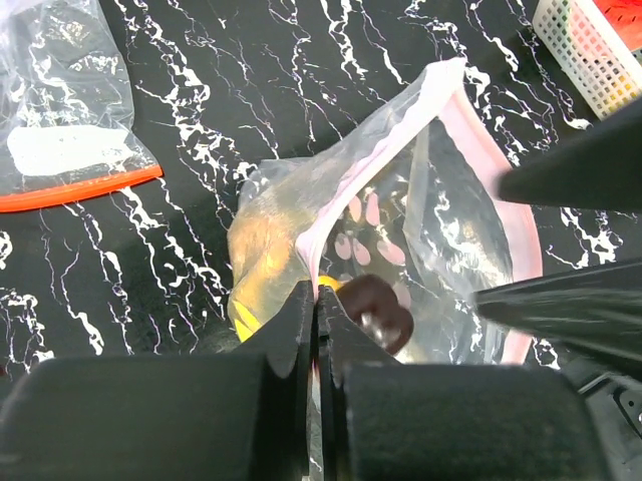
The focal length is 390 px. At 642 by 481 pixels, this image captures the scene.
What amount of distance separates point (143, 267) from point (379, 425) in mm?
462

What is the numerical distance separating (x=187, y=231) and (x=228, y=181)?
0.248 ft

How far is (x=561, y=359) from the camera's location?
44.8 centimetres

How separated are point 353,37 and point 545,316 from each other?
18.38 inches

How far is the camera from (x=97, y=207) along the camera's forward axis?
1.484ft

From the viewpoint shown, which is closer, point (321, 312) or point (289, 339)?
point (289, 339)

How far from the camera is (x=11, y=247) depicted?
1.449ft

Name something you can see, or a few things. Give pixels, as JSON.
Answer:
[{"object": "dark purple toy", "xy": [379, 310]}, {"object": "floppy zip-top bag", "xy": [451, 211]}]

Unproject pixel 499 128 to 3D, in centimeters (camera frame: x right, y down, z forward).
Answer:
(22.0, -14.4, 48.4)

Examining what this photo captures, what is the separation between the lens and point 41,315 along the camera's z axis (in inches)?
17.02

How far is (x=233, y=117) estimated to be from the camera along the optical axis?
474 mm

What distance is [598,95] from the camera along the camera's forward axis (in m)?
0.466

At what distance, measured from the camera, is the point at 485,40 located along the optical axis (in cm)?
50.2

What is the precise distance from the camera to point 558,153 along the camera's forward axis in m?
0.152

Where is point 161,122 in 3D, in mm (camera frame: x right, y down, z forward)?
(-195, -147, 470)

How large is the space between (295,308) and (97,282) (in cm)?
40.7

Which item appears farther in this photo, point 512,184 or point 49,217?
point 49,217
